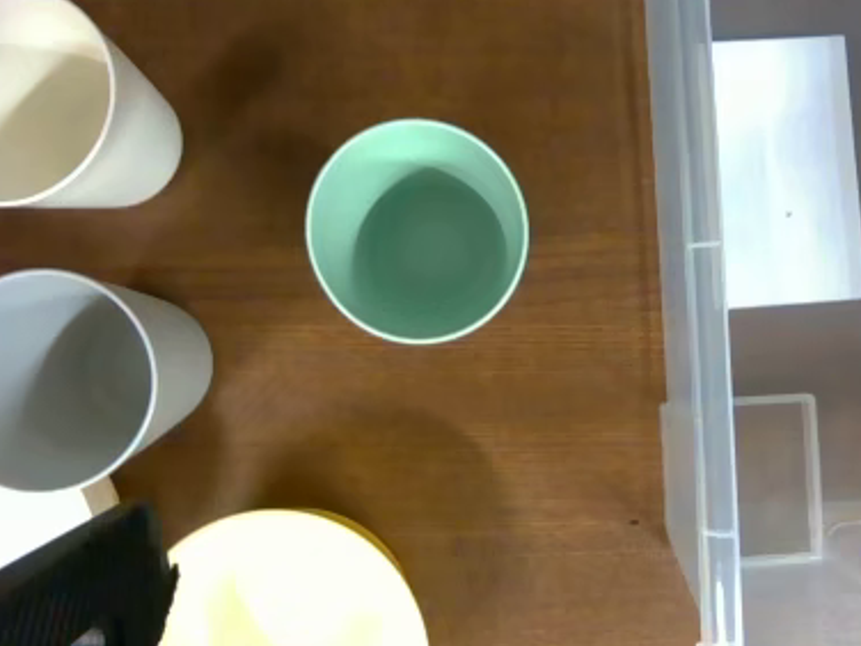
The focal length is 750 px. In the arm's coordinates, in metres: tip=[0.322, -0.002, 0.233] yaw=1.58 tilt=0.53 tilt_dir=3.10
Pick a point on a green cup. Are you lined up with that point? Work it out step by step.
Green cup: at (415, 214)
Spot straight below the gripper: (511, 387)
Offset right in the picture ≈ -0.043 m
Offset up in the picture ≈ 0.077 m
Picture right, in the arm's axes = (cos(yaw), sin(yaw)) = (cos(1.58), sin(1.58)) = (-0.009, 1.000)
Picture up, in the arm's axes = (-sin(yaw), cos(yaw)) = (-1.000, -0.009)
Move = offset right * picture right + offset up * picture up = -0.043 * (-0.009, 1.000) + 0.077 * (-1.000, -0.009) = (-0.077, -0.044) m
Target = tip + move = (0.322, -0.002) + (-0.077, -0.044) = (0.245, -0.046) m
Length of the move = sqrt((-0.077)^2 + (-0.044)^2) = 0.089 m
Lined up (within 0.02 m)? 0.089 >= 0.02, so no
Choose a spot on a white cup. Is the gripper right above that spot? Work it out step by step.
White cup: at (33, 120)
Spot straight below the gripper: (511, 387)
Offset right in the picture ≈ -0.203 m
Offset up in the picture ≈ 0.113 m
Picture right, in the arm's axes = (cos(yaw), sin(yaw)) = (cos(1.58), sin(1.58)) = (-0.009, 1.000)
Picture up, in the arm's axes = (-sin(yaw), cos(yaw)) = (-1.000, -0.009)
Move = offset right * picture right + offset up * picture up = -0.203 * (-0.009, 1.000) + 0.113 * (-1.000, -0.009) = (-0.111, -0.204) m
Target = tip + move = (0.322, -0.002) + (-0.111, -0.204) = (0.211, -0.206) m
Length of the move = sqrt((-0.111)^2 + (-0.204)^2) = 0.232 m
Lined up (within 0.02 m)? 0.232 >= 0.02, so no
